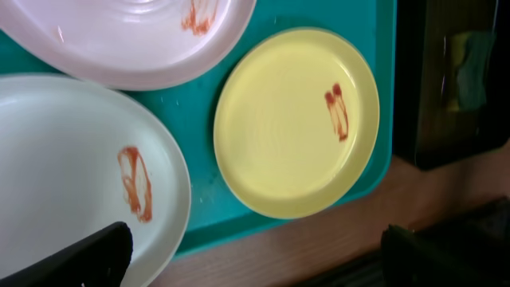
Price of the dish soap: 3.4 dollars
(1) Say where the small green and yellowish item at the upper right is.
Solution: It is inside a black container.
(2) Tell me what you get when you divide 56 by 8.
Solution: Dividing 56 by 8 gives 7.
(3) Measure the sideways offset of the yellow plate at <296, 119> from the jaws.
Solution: right: 42mm
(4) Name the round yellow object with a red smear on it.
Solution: A plate
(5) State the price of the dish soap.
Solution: The dish soap costs 3.4 dollars.
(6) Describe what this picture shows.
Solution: Three plates with red smears, two whitish and one yellow, lie on a teal surface beside a black container, with dark gripper fingers at the bottom edge.
